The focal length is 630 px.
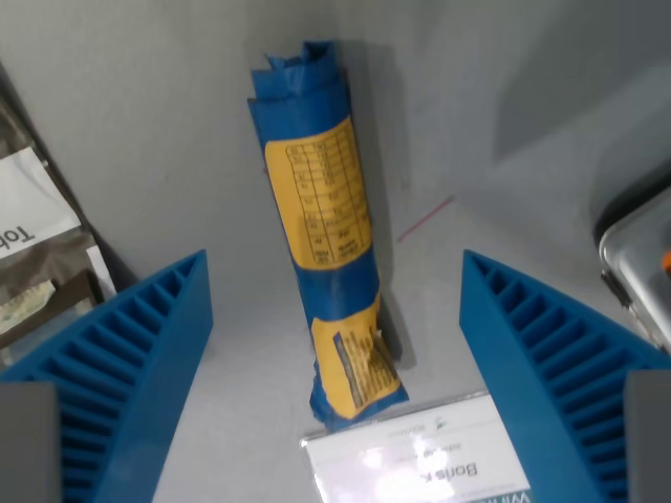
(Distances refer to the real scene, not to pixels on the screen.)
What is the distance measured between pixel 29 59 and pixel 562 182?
208 millimetres

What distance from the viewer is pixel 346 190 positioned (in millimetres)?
222

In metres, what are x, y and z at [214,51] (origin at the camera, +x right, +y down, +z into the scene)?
(-0.046, -0.076, 0.234)

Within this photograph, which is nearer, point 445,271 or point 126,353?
point 126,353

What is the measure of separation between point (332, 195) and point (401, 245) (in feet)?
0.181

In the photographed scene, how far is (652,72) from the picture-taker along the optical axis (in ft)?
0.771

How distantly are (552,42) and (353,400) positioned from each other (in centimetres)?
15.6

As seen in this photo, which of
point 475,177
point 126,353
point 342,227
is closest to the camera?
point 126,353

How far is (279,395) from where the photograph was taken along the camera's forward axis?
295 mm

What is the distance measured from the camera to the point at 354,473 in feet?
1.023

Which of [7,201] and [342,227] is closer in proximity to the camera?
[342,227]

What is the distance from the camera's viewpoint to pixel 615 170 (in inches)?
9.86

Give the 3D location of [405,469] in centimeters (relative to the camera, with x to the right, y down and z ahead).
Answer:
(3.2, 10.4, 31.1)

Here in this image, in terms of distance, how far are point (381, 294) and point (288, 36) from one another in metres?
0.112

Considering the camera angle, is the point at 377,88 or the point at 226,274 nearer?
the point at 377,88

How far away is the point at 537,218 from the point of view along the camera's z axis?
0.259 meters

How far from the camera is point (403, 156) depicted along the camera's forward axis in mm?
249

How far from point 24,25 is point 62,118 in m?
0.035

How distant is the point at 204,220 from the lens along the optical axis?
260 mm

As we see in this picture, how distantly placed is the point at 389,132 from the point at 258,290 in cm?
8.8

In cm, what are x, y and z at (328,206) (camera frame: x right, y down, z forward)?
(-0.4, -1.8, 22.2)

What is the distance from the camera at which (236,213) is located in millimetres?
259

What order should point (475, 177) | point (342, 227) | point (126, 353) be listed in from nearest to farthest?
point (126, 353)
point (342, 227)
point (475, 177)
